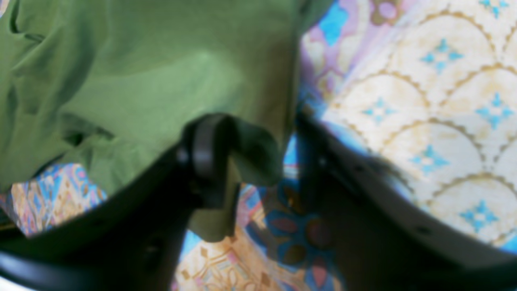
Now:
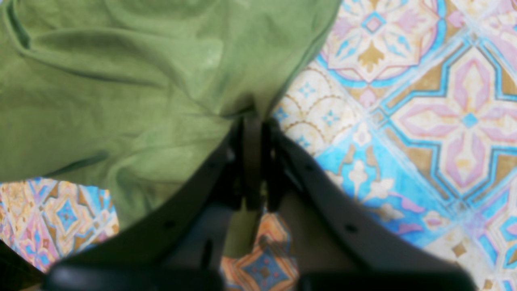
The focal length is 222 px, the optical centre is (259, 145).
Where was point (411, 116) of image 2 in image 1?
out of view
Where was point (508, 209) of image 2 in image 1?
out of view
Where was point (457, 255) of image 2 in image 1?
out of view
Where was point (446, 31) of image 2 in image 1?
out of view
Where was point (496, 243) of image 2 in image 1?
out of view
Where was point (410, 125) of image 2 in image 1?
out of view
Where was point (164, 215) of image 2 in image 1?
on the gripper
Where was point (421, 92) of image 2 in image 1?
out of view
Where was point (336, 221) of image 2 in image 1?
on the gripper
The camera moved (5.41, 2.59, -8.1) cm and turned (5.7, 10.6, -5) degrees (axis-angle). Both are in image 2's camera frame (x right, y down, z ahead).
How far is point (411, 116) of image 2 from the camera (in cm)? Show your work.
In image 1: out of view, so can't triangulate
Estimated depth ≈ 14.8 cm
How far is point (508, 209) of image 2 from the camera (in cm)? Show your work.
In image 1: out of view, so can't triangulate
Estimated depth ≈ 13.3 cm
